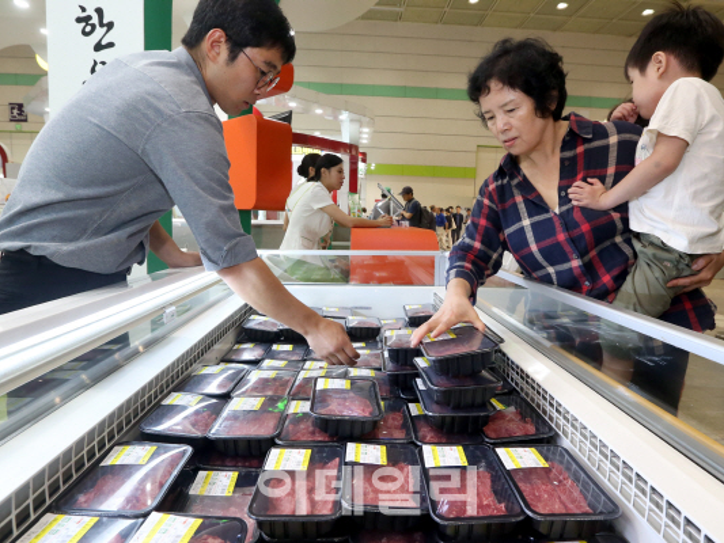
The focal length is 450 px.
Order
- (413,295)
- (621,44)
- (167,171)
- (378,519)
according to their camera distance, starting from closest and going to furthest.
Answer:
(378,519), (167,171), (413,295), (621,44)

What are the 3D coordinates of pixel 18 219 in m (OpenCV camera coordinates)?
(-0.85, -0.13, 1.14)

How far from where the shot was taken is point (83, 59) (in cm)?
226

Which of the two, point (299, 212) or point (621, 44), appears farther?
point (621, 44)

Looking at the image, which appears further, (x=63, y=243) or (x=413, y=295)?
(x=413, y=295)

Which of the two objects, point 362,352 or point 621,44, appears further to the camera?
point 621,44

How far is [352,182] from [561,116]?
8145 mm

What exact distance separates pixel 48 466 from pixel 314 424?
552 mm

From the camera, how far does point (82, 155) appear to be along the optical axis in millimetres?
1043

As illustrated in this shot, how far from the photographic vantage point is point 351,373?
143cm

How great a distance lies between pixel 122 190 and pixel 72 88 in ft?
5.45

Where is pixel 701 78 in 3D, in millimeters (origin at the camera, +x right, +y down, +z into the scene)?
(1040, -592, 1378)

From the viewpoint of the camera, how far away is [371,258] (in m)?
2.58

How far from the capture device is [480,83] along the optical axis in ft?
4.23

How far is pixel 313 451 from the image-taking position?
39.3 inches

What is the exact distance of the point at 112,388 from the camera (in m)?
1.00

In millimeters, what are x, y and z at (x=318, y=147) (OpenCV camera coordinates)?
(-775, -2224, 8134)

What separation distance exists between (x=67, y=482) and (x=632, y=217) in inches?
58.4

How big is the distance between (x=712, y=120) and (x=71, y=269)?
5.79 feet

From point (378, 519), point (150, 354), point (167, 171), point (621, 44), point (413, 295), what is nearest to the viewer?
point (378, 519)

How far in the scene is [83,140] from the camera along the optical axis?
1040mm

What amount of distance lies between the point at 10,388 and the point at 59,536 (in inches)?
9.8

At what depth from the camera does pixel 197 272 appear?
156 centimetres
